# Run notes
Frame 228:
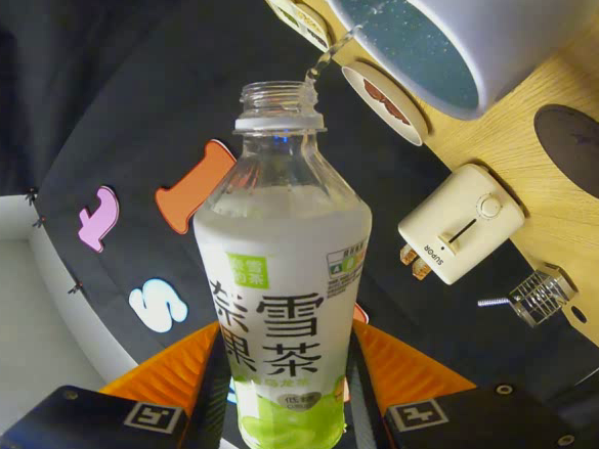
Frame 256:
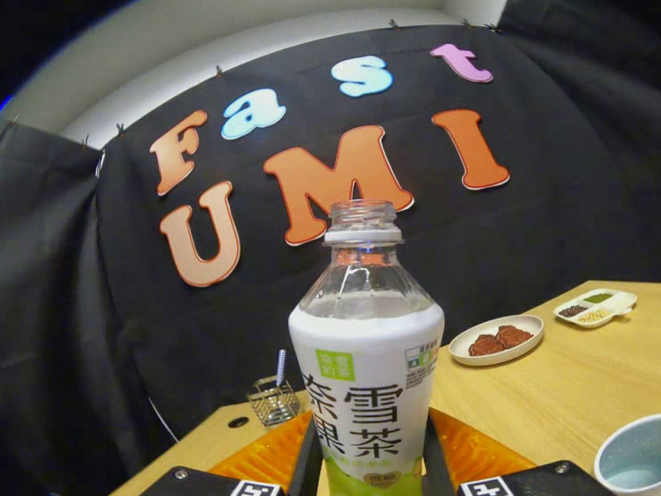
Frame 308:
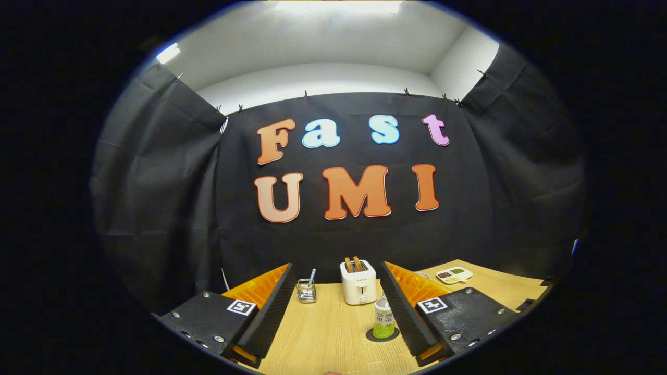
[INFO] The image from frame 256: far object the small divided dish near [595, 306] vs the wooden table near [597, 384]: the small divided dish
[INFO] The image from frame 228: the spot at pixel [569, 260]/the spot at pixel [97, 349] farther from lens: the spot at pixel [97, 349]
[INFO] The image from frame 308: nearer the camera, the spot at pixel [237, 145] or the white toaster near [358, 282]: the white toaster near [358, 282]
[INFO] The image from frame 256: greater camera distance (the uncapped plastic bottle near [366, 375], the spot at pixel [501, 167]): the spot at pixel [501, 167]
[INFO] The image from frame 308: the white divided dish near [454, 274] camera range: 545 mm
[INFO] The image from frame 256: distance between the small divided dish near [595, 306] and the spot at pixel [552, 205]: 400 mm
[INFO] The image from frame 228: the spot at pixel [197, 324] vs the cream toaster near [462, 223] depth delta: 539 mm
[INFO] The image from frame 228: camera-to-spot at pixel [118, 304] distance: 1068 mm
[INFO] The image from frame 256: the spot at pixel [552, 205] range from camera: 641 mm
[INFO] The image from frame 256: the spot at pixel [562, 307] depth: 444 mm
